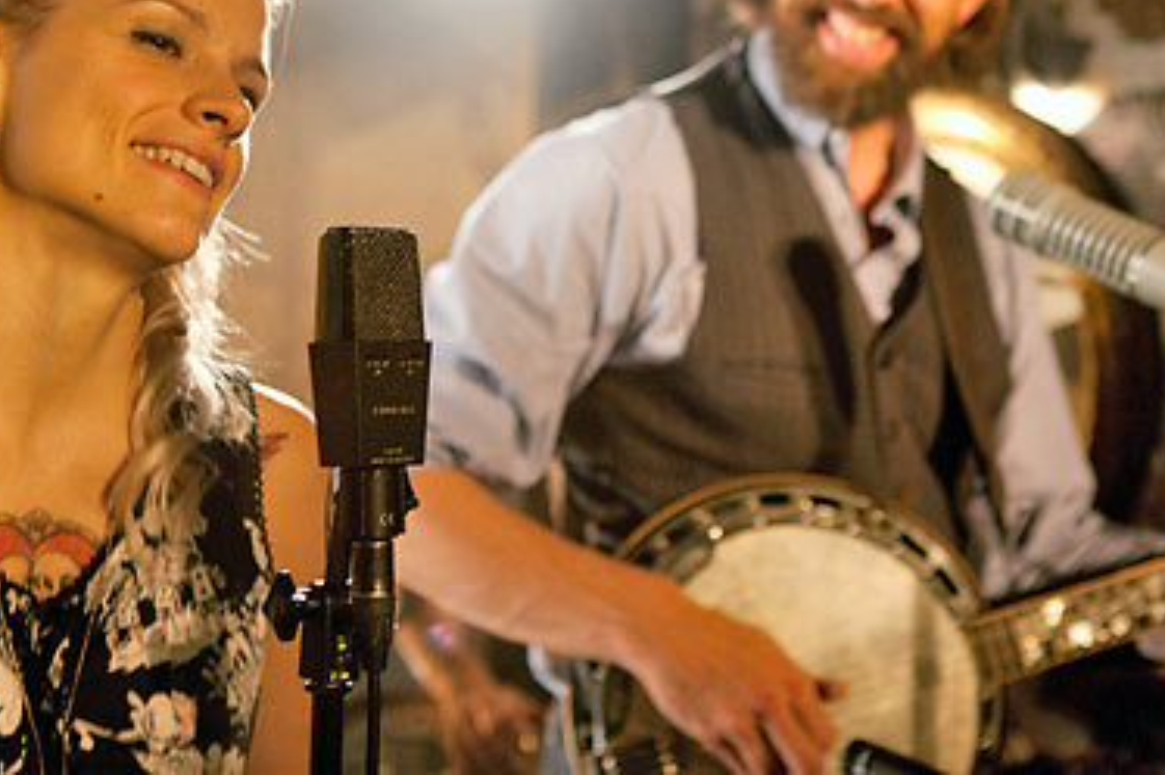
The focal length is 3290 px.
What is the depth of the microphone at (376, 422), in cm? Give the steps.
Edge pixels: (370, 226), (367, 671)
True span across the view: about 21.5 cm
Span in pixels = sqrt((370 - 367)^2 + (671 - 226)^2) = 445 px
Depth = focal length * true span / span in pixels = 3290 * 21.5 / 445 = 159.0 cm
